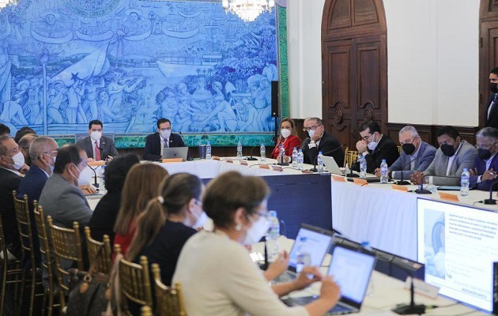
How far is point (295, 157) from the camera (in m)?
8.297
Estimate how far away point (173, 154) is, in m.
9.148
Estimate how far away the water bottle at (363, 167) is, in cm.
716.8
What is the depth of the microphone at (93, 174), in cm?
734.0
